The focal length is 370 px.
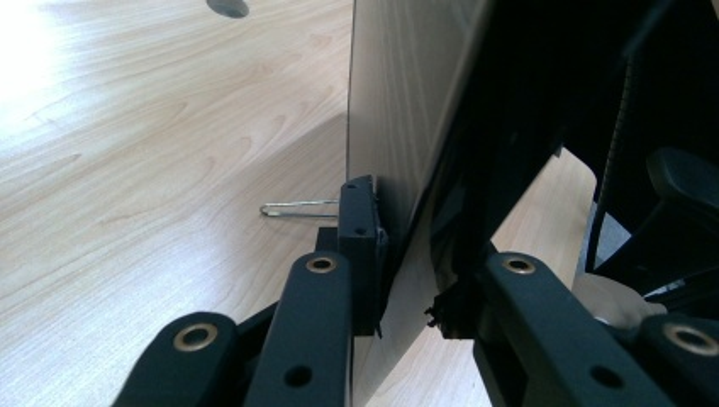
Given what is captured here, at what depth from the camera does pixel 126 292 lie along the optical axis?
237mm

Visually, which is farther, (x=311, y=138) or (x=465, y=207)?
(x=311, y=138)

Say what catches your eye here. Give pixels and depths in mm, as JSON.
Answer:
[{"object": "board", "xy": [399, 128], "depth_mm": 86}]

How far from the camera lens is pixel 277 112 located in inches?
14.69

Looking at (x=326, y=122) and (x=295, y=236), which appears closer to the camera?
(x=295, y=236)

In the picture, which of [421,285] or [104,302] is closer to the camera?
[421,285]

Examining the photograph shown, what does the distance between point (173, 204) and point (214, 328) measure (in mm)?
249

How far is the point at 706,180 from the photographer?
407 millimetres

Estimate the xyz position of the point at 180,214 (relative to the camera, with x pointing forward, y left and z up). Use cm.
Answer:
(27.8, 13.6, -0.8)

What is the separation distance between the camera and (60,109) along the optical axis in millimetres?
286

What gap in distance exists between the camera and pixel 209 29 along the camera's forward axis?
40.1cm

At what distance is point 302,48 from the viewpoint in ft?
1.461

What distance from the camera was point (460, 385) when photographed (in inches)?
11.47

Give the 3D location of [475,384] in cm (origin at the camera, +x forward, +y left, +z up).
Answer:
(29.6, -9.4, -14.6)

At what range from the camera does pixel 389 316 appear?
9.6cm

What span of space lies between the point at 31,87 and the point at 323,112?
245 mm

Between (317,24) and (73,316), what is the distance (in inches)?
16.58

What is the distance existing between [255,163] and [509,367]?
0.294 meters
